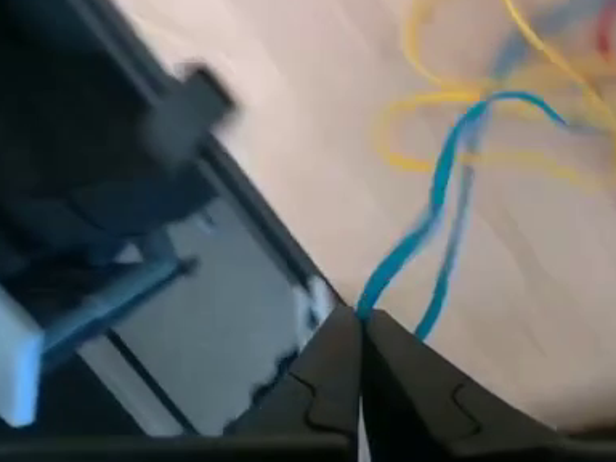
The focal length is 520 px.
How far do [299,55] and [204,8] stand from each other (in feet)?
0.141

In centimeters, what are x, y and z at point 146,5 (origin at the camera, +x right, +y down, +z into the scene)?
(-6.5, -9.1, 21.1)

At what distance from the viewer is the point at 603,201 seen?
0.163 meters

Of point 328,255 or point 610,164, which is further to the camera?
point 328,255

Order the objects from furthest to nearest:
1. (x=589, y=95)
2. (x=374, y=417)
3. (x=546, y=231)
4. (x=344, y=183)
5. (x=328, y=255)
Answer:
1. (x=328, y=255)
2. (x=344, y=183)
3. (x=546, y=231)
4. (x=589, y=95)
5. (x=374, y=417)

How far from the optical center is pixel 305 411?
0.206 feet

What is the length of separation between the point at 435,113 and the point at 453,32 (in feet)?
0.086

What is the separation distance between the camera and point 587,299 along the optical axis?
180 millimetres

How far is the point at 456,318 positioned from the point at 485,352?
0.061 ft

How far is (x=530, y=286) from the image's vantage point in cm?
18.8

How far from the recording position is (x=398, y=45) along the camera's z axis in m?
0.171

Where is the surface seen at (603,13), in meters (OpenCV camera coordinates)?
(0.081, -0.060, 0.141)

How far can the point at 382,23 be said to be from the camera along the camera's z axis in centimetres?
17.1

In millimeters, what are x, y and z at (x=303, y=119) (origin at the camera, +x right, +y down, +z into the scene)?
(-1, -43, 201)

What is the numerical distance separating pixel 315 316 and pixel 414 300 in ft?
0.152

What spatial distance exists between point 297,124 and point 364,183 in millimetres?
35

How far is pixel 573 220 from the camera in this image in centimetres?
17.0

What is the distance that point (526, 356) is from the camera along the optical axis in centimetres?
20.2

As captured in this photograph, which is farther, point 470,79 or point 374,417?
point 470,79

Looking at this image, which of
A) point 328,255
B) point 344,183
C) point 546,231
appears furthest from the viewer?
point 328,255

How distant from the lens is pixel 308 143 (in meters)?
0.205

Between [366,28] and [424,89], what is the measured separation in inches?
1.10

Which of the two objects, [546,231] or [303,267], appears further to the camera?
[303,267]
